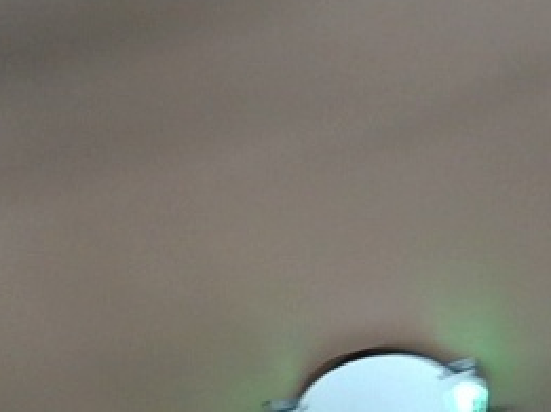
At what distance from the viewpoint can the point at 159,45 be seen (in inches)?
20.54

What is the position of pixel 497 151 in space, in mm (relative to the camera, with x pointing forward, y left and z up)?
(593, -162, 41)

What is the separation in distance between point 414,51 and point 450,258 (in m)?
0.192

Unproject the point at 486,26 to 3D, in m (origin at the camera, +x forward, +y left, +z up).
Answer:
(0.529, -0.139, 0.119)

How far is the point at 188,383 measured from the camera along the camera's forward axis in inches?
28.57

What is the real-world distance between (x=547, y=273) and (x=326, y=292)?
0.599ft

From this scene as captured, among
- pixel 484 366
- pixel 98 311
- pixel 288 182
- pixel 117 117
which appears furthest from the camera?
pixel 484 366

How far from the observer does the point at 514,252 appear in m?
0.655

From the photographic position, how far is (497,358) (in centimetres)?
73.4

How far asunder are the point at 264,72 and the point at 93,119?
0.395 ft

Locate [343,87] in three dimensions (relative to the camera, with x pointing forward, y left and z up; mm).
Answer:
(551, -46, 81)

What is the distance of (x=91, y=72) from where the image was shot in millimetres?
531

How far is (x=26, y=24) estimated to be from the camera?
19.92 inches

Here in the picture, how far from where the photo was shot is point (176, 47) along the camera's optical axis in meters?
0.524

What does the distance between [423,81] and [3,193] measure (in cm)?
30.6

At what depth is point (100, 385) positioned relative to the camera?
72.0 centimetres

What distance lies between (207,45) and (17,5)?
0.120 meters

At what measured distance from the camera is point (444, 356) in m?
0.727

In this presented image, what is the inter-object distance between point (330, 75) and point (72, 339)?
0.314 metres

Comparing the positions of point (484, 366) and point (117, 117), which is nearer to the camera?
point (117, 117)

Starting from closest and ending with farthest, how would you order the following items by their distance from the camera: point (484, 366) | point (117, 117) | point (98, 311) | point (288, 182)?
point (117, 117)
point (288, 182)
point (98, 311)
point (484, 366)

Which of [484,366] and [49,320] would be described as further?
[484,366]
